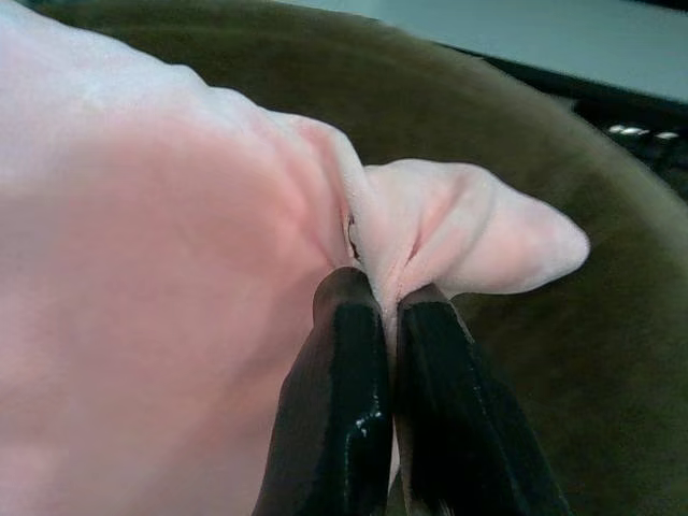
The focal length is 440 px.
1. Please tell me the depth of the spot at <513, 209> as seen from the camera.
approx. 11.7 centimeters
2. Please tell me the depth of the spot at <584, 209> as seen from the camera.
approx. 36.0 centimeters
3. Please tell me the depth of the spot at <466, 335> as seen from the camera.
approx. 6.9 centimeters
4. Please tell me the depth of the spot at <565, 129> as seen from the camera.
approx. 38.0 centimeters
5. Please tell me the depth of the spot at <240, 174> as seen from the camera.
approx. 10.6 centimeters
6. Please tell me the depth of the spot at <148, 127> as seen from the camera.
approx. 10.5 centimeters
